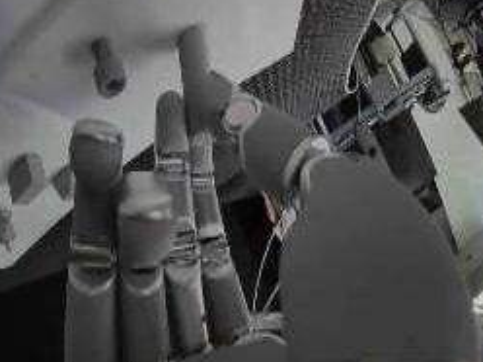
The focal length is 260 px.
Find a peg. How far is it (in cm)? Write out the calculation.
Location: (106, 65)
Opposite edges: (105, 37), (112, 98)
Size in the image = √((112 − 105)² + (98 − 37)²) = 61 px
Real size ≈ 2.3 cm
Distance from the camera = focal length × real size / size in the image = 260 × 2.3 / 61 = 9.8 cm
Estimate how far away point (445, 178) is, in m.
2.892
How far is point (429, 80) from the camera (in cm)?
108.9
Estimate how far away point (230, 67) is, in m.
0.198
